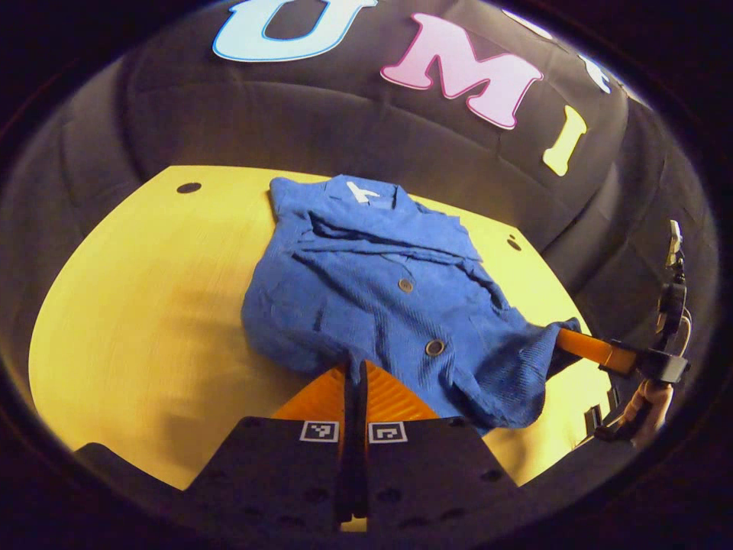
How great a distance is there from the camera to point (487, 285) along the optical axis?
0.357 metres

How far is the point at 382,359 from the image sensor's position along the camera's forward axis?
22.1cm

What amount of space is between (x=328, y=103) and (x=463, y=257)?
42.7cm

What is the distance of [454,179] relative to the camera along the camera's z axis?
1.837 ft

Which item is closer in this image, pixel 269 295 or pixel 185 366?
pixel 185 366

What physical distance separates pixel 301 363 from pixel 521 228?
83.8cm

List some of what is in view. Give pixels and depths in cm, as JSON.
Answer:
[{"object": "blue corduroy shirt", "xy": [385, 298], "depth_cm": 27.4}, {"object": "yellow wooden table", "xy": [149, 305], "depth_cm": 19.2}]

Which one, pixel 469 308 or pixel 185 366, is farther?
pixel 469 308

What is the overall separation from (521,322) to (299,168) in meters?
0.562

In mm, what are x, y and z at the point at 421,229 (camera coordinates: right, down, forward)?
(98, -93, 424)

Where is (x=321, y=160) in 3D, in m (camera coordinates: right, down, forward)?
(-0.097, -0.295, 0.492)

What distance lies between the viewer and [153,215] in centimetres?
29.6

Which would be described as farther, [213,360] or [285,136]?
[285,136]

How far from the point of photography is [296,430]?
68 mm

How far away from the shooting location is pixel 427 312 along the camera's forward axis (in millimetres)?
271

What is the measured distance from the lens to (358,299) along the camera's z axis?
271 millimetres

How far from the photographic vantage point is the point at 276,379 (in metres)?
0.192

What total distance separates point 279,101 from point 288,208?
0.283 metres
